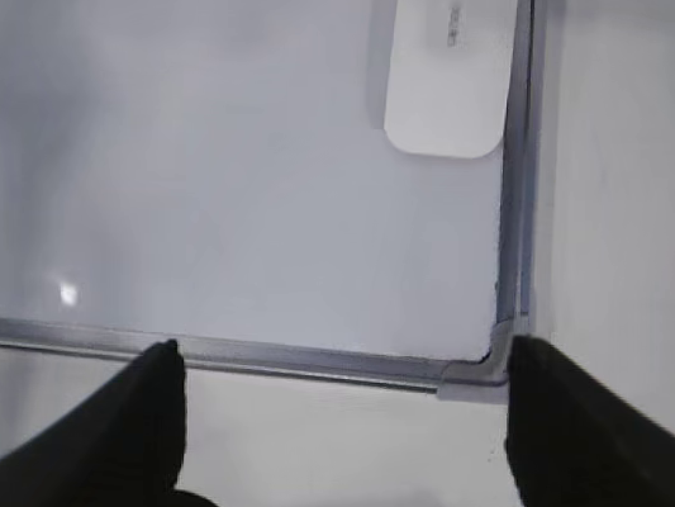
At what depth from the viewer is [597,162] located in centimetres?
34.4

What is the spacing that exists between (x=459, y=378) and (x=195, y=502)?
6.60 inches

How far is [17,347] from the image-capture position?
382 millimetres

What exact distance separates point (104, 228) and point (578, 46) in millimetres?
296

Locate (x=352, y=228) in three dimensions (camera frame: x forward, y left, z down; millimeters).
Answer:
(356, -9, -14)

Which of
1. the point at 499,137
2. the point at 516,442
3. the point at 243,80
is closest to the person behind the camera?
the point at 516,442

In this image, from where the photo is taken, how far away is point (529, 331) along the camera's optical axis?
335mm

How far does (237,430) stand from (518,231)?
195 mm

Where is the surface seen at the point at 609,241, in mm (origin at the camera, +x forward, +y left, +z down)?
(340, -149, -7)

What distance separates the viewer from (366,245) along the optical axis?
353 millimetres

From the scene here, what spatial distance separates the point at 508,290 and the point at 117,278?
8.94 inches

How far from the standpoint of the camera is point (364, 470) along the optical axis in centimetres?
35.0

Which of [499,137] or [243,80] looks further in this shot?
[243,80]

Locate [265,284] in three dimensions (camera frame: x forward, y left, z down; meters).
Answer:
(0.361, 0.042, 0.018)

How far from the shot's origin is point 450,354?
1.116 ft

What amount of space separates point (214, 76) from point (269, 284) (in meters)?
0.131

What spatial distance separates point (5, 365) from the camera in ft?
1.261

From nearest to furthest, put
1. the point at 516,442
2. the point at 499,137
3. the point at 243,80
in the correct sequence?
the point at 516,442
the point at 499,137
the point at 243,80

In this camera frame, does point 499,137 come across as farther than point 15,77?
No

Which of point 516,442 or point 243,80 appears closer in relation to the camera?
point 516,442

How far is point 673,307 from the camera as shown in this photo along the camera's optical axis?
0.332 metres

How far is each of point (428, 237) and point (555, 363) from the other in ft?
0.805

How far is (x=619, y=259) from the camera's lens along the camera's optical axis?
1.110 ft
